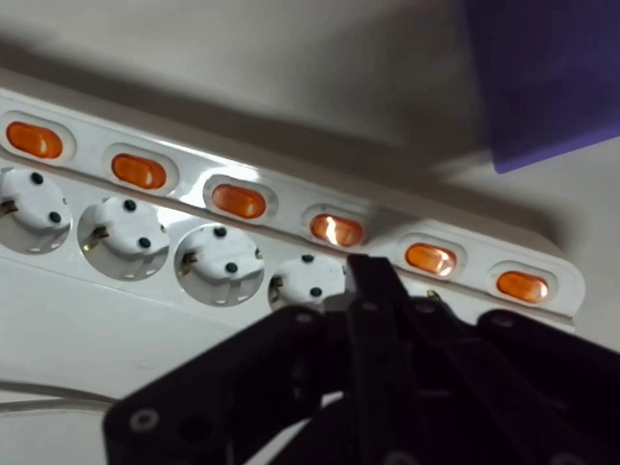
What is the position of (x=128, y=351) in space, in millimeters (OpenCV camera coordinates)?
(-104, 68, 267)

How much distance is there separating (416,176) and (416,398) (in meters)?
0.153

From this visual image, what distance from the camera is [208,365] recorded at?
0.326ft

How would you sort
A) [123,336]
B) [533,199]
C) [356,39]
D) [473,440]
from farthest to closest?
[123,336]
[533,199]
[356,39]
[473,440]

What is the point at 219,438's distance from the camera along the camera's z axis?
8.6 cm

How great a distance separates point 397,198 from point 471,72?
0.062 m

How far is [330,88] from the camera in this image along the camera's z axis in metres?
0.210

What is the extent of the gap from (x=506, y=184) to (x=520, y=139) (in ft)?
0.070

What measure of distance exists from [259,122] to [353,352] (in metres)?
0.141

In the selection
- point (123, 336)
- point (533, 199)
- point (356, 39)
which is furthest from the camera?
point (123, 336)

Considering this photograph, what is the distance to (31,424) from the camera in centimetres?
28.7

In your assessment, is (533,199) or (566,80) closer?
(566,80)

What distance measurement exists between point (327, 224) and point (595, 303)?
0.518 ft

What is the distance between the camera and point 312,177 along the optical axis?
19.8 centimetres

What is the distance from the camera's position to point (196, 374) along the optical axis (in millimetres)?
96

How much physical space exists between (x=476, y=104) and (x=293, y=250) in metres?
0.104

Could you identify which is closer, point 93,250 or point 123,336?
point 93,250

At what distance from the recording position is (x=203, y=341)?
0.264m

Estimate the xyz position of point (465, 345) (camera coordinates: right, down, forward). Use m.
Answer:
(0.034, 0.025, 0.105)

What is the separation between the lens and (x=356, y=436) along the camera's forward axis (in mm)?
79

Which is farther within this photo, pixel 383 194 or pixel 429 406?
pixel 383 194

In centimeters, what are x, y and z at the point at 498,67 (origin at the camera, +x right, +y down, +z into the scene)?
(8.0, -7.0, 20.7)

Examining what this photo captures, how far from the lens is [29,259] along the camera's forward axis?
20.0 centimetres
